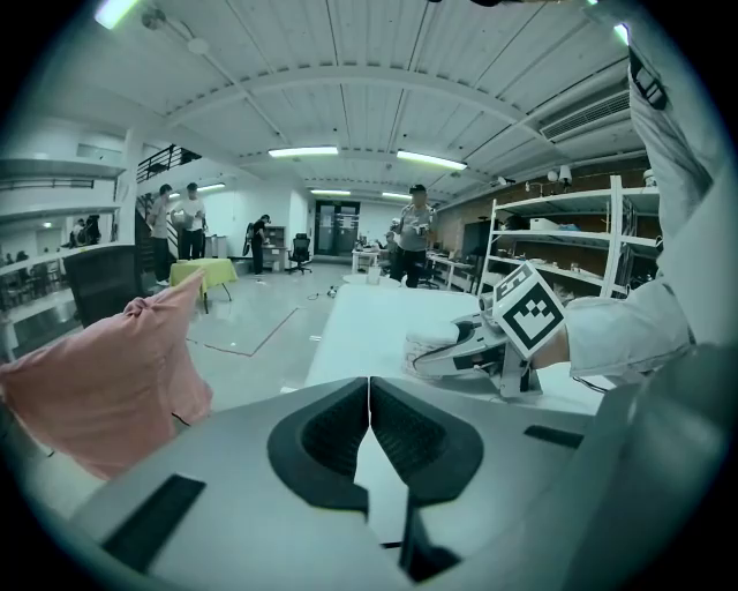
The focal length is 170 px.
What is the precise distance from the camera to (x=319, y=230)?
5235mm

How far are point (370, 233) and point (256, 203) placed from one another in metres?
3.603

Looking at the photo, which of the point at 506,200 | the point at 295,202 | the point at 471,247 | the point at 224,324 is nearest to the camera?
the point at 224,324

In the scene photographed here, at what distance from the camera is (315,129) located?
97.16 inches

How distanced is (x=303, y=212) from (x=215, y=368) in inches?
211.50

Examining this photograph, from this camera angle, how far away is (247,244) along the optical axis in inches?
155.23

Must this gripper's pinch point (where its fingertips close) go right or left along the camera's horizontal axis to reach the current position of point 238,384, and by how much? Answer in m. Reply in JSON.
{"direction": "left", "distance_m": 1.029}

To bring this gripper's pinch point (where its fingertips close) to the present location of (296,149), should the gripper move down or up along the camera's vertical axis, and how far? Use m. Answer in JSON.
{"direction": "up", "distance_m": 2.518}

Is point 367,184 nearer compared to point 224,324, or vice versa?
point 224,324

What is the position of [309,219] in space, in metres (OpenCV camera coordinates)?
(-1.919, -2.256, 5.309)

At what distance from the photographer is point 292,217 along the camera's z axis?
483.3 centimetres

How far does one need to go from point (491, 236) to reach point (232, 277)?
455.9cm

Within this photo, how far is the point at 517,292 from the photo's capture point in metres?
0.150

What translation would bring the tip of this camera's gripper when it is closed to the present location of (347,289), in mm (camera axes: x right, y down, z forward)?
(-94, -55, 592)

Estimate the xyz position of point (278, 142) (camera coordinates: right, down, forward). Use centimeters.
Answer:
(-188.3, -306.4, 277.8)

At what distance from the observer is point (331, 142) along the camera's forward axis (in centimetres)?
295.4

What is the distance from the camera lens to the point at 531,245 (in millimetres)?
2511

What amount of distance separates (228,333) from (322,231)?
4253 millimetres

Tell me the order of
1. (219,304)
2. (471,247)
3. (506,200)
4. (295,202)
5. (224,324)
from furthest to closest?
(295,202)
(471,247)
(506,200)
(219,304)
(224,324)

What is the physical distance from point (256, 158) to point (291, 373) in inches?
184.70

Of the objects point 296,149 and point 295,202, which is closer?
point 296,149

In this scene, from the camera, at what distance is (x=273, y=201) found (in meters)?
4.499

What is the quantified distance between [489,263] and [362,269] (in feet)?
12.297

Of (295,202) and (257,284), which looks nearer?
(257,284)

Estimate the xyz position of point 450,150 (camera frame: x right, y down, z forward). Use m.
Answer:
(1.626, -2.783, 2.789)

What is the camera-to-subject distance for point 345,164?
393.6 cm

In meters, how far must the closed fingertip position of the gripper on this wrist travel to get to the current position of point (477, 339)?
0.139
